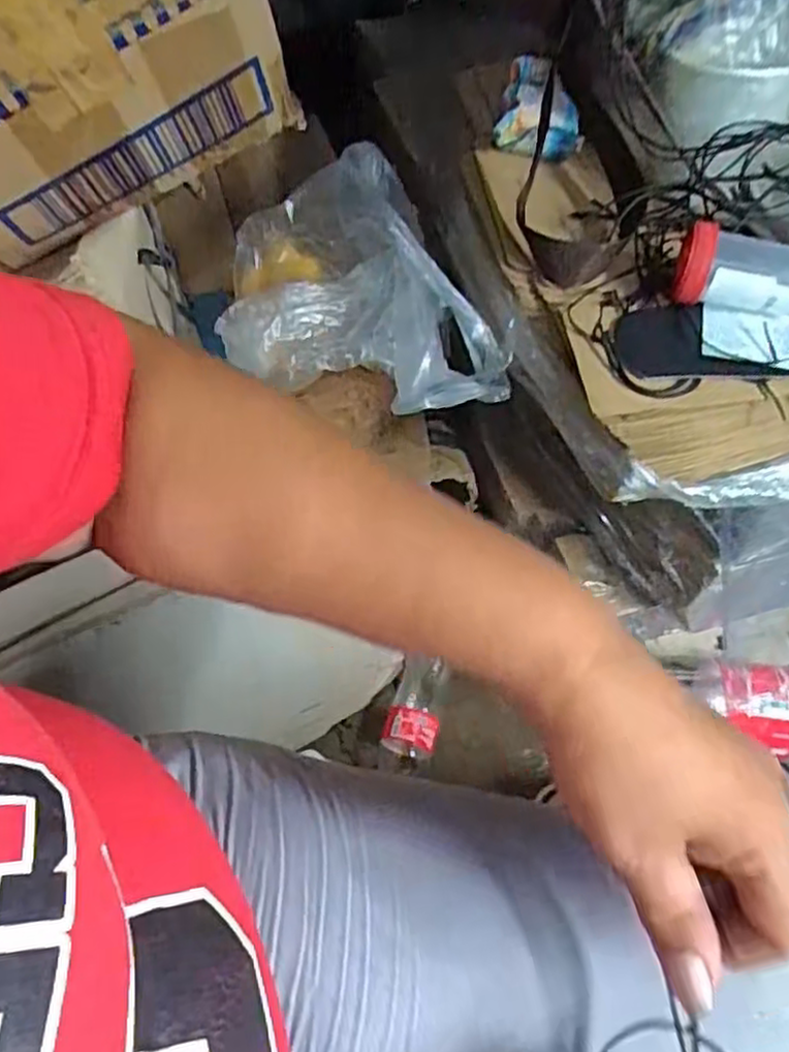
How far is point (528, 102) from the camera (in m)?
0.465
